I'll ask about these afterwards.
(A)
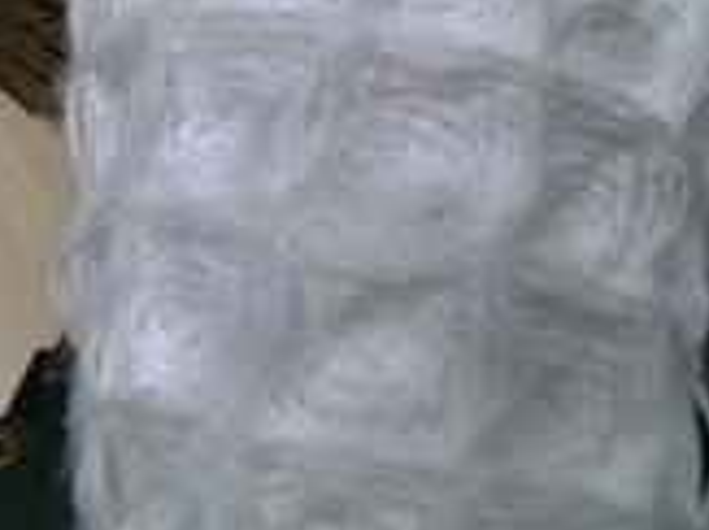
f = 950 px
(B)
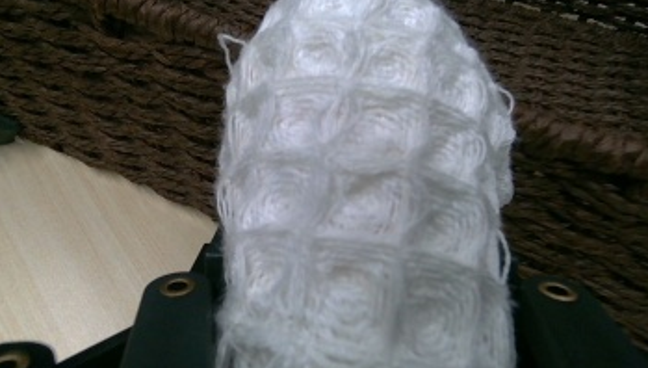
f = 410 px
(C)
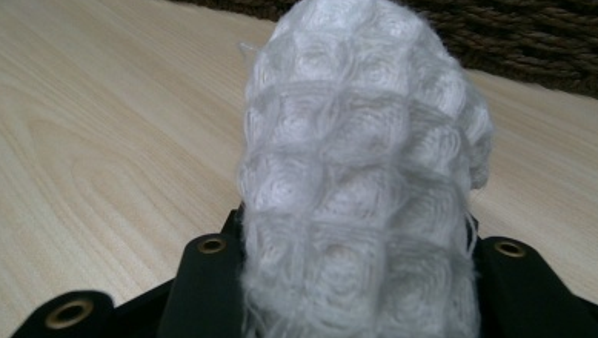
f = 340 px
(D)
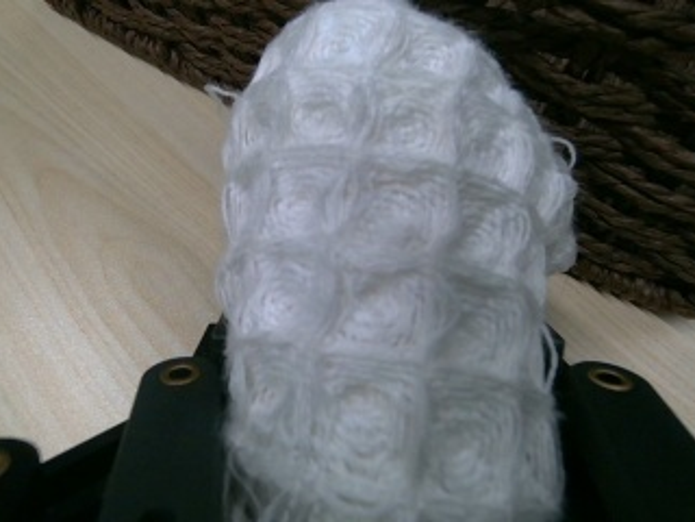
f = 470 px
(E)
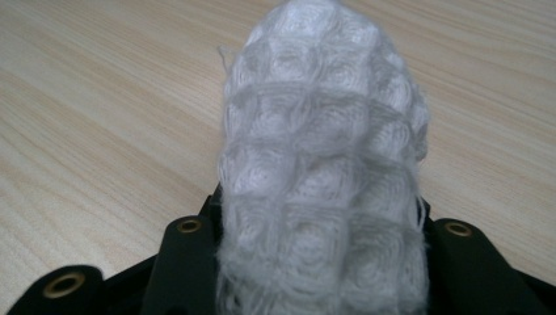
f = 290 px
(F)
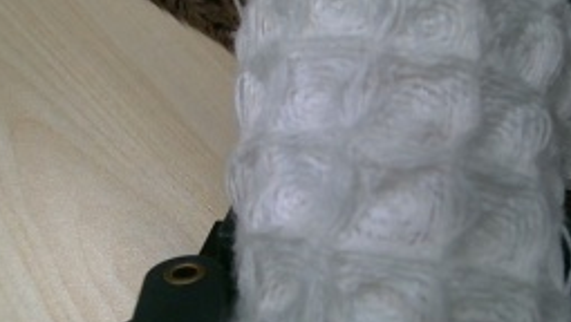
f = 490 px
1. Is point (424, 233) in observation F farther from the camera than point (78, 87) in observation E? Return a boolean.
false
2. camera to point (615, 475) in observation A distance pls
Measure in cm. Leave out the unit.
6.5
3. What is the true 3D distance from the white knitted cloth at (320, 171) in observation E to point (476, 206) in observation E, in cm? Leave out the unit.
9.9
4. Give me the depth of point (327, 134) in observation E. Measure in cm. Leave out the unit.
6.8
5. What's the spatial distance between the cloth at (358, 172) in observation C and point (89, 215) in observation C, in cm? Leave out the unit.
13.4
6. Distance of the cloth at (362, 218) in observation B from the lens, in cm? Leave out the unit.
6.3
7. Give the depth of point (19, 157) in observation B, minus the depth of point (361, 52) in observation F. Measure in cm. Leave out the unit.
15.3
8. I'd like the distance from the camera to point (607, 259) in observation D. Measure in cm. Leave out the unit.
13.3
